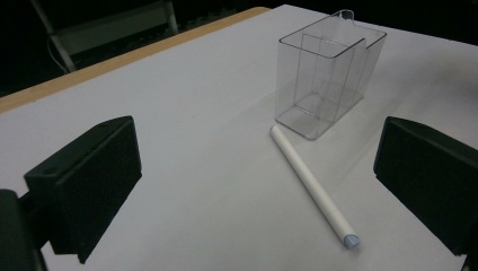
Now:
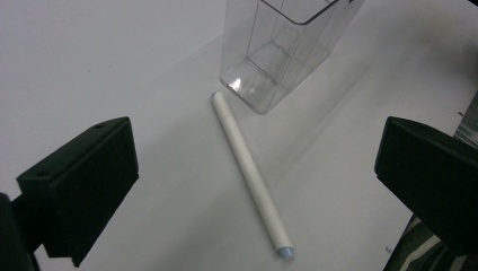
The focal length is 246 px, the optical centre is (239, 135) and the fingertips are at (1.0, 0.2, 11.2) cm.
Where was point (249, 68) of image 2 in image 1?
[297, 111]
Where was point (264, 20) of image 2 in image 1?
[304, 80]
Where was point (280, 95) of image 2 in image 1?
[325, 126]
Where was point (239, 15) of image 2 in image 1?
[286, 78]
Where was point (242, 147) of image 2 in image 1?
[300, 160]
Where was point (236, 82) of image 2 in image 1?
[288, 121]
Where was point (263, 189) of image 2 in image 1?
[321, 189]
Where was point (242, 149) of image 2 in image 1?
[299, 162]
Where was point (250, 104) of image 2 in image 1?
[302, 134]
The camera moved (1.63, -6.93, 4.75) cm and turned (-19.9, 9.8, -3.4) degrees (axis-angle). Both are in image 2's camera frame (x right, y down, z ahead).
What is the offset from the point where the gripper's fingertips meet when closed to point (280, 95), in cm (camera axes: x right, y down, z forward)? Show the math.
Same point in image 1: (325, 126)
Lens distortion: small
Without the rotation = (325, 126) rotated by (19.9, -9.8, 3.4) degrees = (287, 42)
Parallax in y = 42 - 95 = -53 px
Pixels from centre = 42 - 135 = -93 px
Depth = (focal length * move down - pixels from centre * move ahead) / parallax = (246 * (-6.93) - (-93) * 4.75) / (-53) = (-1704.78 - (-441.75)) / (-53) = -1263.03 / (-53) = 23.8 cm
Right of the camera = (x - centre x) * depth / focal length = (280 - 239) * 23.8 / 246 = 4.0 cm
Down from the camera = (y - centre y) * depth / focal length = (95 - 135) * 23.8 / 246 = -3.9 cm
From the fingertips = (right, down, depth) - fingertips = (4.0, -3.9, 23.8) - (1.0, 0.2, 11.2) = (3.0, -4.1, 12.6) cm
Is that point where the fingertips would close? no
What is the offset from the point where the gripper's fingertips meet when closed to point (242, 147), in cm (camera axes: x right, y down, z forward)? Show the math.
Same point in image 1: (300, 160)
Lens distortion: small
Without the rotation = (300, 160) rotated by (19.9, -9.8, 3.4) degrees = (258, 76)
Parallax in y = 76 - 147 = -71 px
Pixels from centre = 76 - 135 = -59 px
Depth = (focal length * move down - pixels from centre * move ahead) / parallax = (246 * (-6.93) - (-59) * 4.75) / (-71) = (-1704.78 - (-280.25)) / (-71) = -1424.53 / (-71) = 20.1 cm
Right of the camera = (x - centre x) * depth / focal length = (242 - 239) * 20.1 / 246 = 0.2 cm
Down from the camera = (y - centre y) * depth / focal length = (147 - 135) * 20.1 / 246 = 1.0 cm
From the fingertips = (right, down, depth) - fingertips = (0.2, 1.0, 20.1) - (1.0, 0.2, 11.2) = (-0.8, 0.8, 8.9) cm
Is that point where the fingertips would close? no
